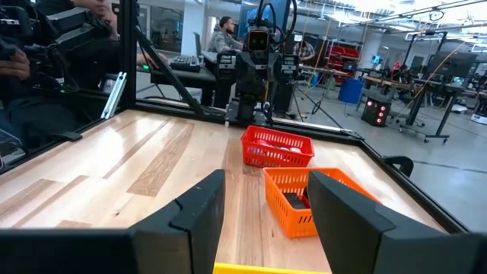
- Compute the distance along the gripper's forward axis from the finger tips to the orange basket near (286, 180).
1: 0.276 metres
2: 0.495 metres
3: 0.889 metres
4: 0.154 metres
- 1
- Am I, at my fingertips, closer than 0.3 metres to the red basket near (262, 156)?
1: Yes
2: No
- 2
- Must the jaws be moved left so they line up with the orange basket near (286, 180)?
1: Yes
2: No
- 2
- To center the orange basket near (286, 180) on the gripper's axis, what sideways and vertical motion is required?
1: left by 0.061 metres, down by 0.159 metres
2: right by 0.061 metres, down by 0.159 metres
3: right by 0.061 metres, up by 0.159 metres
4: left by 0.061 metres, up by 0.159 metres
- 2
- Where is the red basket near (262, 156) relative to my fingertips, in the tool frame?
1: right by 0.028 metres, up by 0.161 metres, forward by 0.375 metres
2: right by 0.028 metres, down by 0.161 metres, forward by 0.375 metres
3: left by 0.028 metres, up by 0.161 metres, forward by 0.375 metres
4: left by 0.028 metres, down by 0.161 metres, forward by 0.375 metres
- 2
